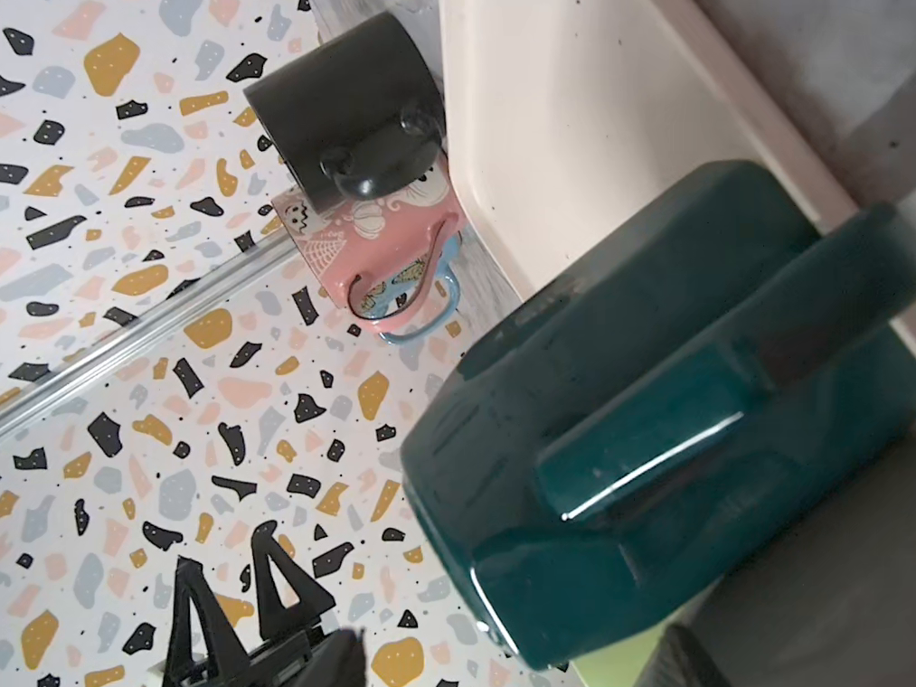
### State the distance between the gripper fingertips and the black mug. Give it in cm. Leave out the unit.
31.1

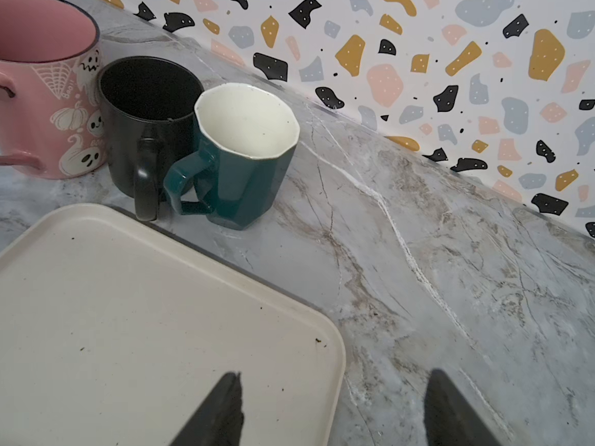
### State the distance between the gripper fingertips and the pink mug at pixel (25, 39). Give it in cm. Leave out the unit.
35.7

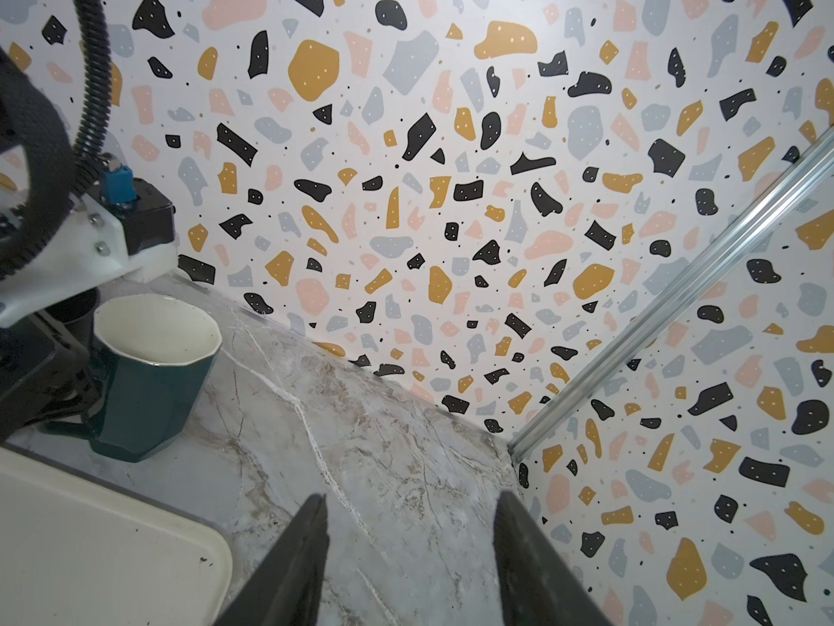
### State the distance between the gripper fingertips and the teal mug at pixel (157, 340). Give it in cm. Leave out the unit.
30.4

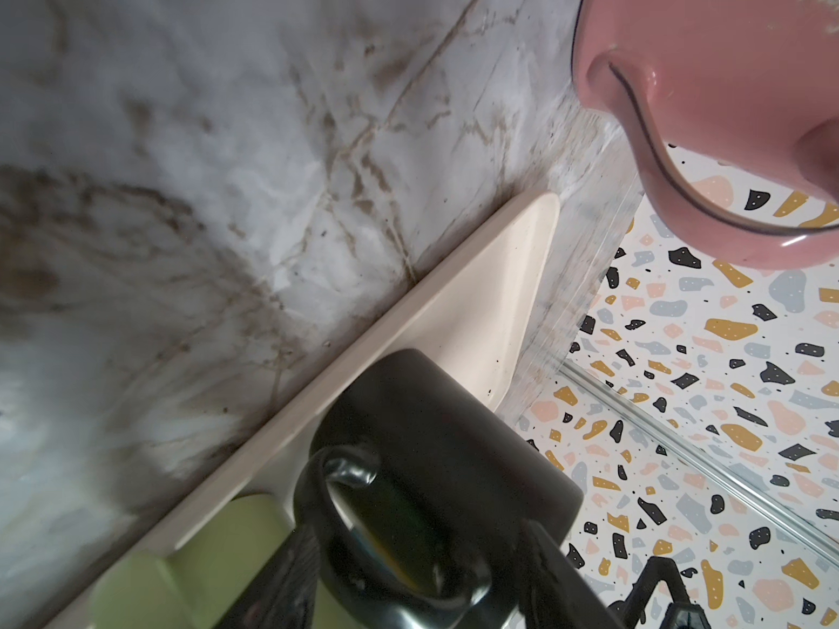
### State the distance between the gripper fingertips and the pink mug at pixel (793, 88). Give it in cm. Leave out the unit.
16.4

